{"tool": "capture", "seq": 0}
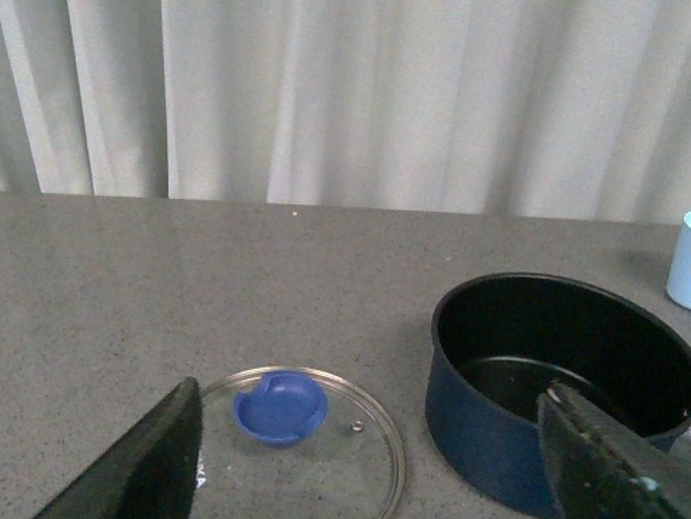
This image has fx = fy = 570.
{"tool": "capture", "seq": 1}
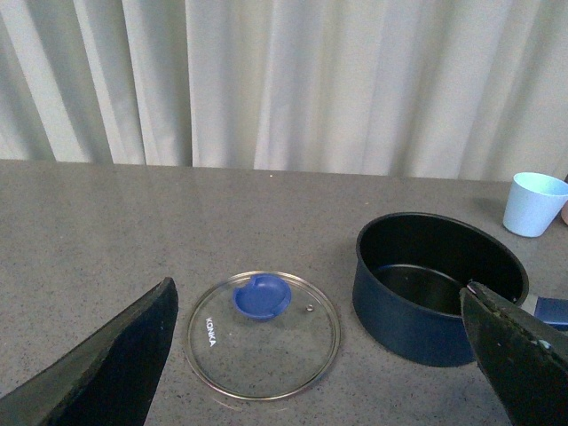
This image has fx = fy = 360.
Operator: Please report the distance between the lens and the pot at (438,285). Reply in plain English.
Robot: The image puts the pot at (438,285) at a depth of 444 millimetres.
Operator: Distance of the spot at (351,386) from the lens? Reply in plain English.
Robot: The distance from the camera to the spot at (351,386) is 331 millimetres.
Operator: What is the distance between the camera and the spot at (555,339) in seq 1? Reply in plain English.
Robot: The spot at (555,339) in seq 1 lies at roughly 74 millimetres from the camera.
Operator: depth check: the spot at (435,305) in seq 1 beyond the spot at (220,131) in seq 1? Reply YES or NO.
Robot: NO.
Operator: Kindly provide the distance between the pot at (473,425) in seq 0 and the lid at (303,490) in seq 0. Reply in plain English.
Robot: Measured point to point, the pot at (473,425) in seq 0 and the lid at (303,490) in seq 0 are 116 millimetres apart.
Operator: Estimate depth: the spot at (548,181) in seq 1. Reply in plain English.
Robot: Relative to the camera, the spot at (548,181) in seq 1 sits at a depth of 552 millimetres.
